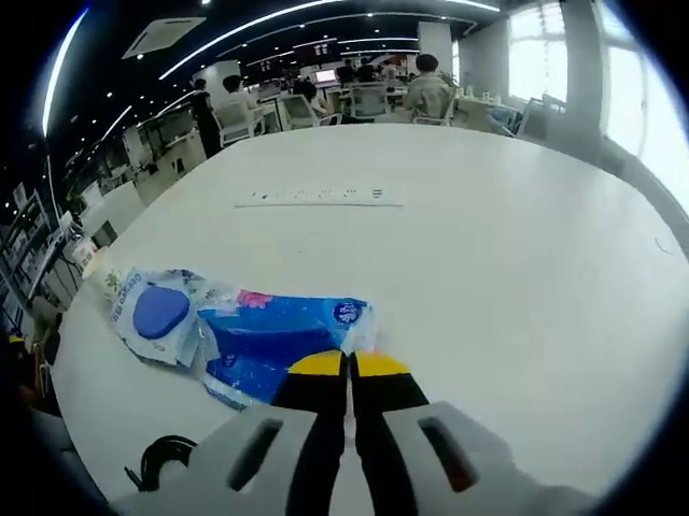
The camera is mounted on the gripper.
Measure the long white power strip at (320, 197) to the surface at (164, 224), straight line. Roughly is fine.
Around 37cm.

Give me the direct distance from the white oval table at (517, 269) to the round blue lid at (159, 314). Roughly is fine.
The distance is about 41cm.

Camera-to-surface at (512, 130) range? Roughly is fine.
It's 146cm away.

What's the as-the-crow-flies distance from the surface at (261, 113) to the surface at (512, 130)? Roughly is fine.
Somewhere around 310cm.

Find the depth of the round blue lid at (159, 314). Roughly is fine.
The round blue lid at (159, 314) sits about 19cm away.

